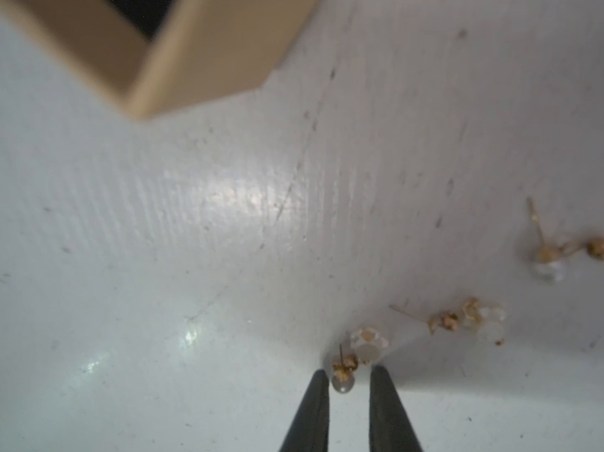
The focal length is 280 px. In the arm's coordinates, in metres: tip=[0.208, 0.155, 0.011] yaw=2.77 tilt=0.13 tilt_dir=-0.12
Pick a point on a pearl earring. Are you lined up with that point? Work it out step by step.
Pearl earring: at (343, 381)
Spot straight below the gripper: (337, 380)
Gap right in the picture ≈ 0.002 m
Gap up in the picture ≈ 0.002 m
Picture right, in the arm's axes = (cos(yaw), sin(yaw)) = (cos(2.77), sin(2.77)) = (-0.932, 0.363)
Picture up, in the arm's axes = (-sin(yaw), cos(yaw)) = (-0.363, -0.932)
Move = gap right × picture right + gap up × picture up = 0.002 × (-0.932, 0.363) + 0.002 × (-0.363, -0.932) = (-0.003, -0.001) m
Target = tip + move = (0.208, 0.155) + (-0.003, -0.001) = (0.205, 0.154) m
Distance to move = √((-0.003)² + (-0.001)²) = 0.003 m
Lined up (within 0.02 m)? 0.003 < 0.02, so yes
